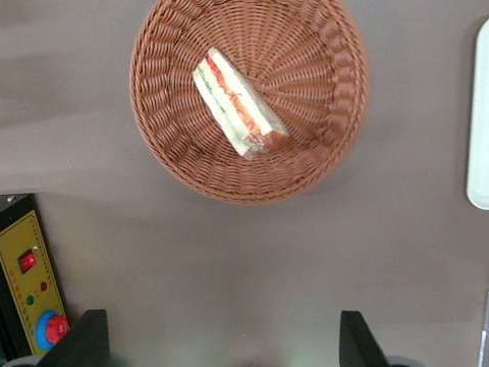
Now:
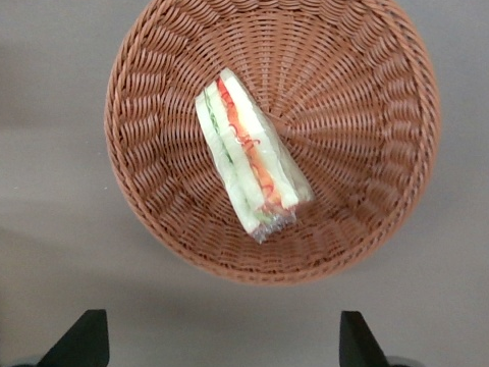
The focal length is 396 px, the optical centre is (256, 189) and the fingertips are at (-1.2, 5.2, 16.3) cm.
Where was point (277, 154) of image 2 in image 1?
[255, 101]
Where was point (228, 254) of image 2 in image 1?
[232, 185]
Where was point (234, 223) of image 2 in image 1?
[234, 163]
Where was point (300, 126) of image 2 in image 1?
[271, 83]
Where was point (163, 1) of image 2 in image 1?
[161, 5]
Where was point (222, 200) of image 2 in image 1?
[223, 147]
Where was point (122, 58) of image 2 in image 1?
[137, 50]
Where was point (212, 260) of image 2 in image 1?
[221, 190]
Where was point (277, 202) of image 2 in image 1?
[258, 132]
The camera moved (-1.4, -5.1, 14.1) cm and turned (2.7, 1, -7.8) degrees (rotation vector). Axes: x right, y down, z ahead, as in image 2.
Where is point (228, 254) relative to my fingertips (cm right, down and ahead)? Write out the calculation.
Same point in image 1: (232, 185)
Lens distortion: small
With the camera's turn undone = (232, 185) rotated by (-2.7, -1, 7.8) degrees = (225, 200)
Shift in y = 200 - 254 = -54 px
Pixels from centre = 200 - 189 = 11 px
Depth = (focal length * move down - pixels from centre * move ahead) / shift = (396 * (-5.1) - 11 * 14.1) / (-54) = (-2019.6 - 155.1) / (-54) = -2174.7 / (-54) = 40.3 cm
Right of the camera = (x - centre x) * depth / focal length = (228 - 256) * 40.3 / 396 = -2.8 cm
Down from the camera = (y - centre y) * depth / focal length = (254 - 189) * 40.3 / 396 = 6.6 cm
Offset = (right, down, depth) - fingertips = (-2.8, 6.6, 40.3) - (-1.2, 5.2, 16.3) = (-1.6, 1.4, 24.0) cm
Between the fingers? no
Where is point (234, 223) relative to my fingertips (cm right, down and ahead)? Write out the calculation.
Same point in image 1: (234, 163)
Lens distortion: small
With the camera's turn undone = (234, 163) rotated by (-2.7, -1, 7.8) degrees = (230, 178)
Shift in y = 178 - 223 = -45 px
Pixels from centre = 178 - 189 = -11 px
Depth = (focal length * move down - pixels from centre * move ahead) / shift = (396 * (-5.1) - (-11) * 14.1) / (-45) = (-2019.6 - (-155.1)) / (-45) = -1864.5 / (-45) = 41.4 cm
Right of the camera = (x - centre x) * depth / focal length = (234 - 256) * 41.4 / 396 = -2.3 cm
Down from the camera = (y - centre y) * depth / focal length = (223 - 189) * 41.4 / 396 = 3.6 cm
Offset = (right, down, depth) - fingertips = (-2.3, 3.6, 41.4) - (-1.2, 5.2, 16.3) = (-1.1, -1.6, 25.1) cm
Between the fingers? no
